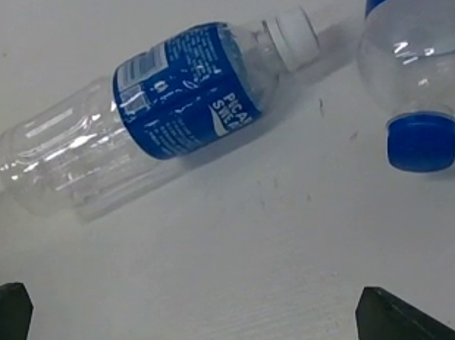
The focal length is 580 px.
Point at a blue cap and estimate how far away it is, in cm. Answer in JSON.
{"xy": [423, 138], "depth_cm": 25.5}
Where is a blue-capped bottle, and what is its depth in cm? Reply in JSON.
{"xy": [426, 46], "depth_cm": 26.0}
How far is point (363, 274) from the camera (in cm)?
29.4
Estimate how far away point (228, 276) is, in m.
0.334
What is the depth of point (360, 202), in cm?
30.5
